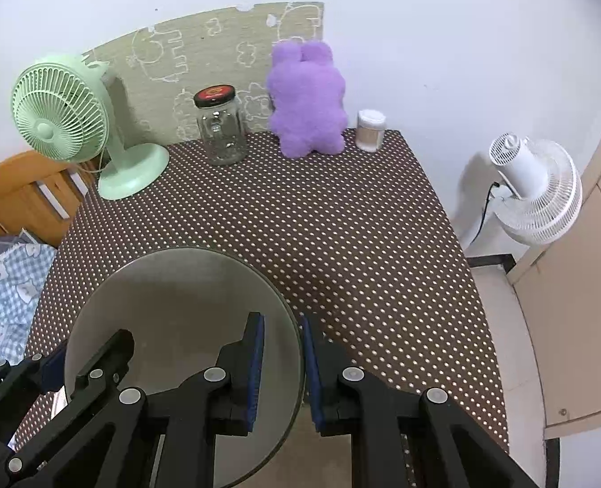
- measured depth of the spot at 302,223 (centimetres): 40
- viewer distance to the spot at 153,30 (centimetres): 34
- direct distance the spot at 98,85–the spot at 248,391 (centimetres): 42
- the spot at 98,85 depth value (centimetres): 26
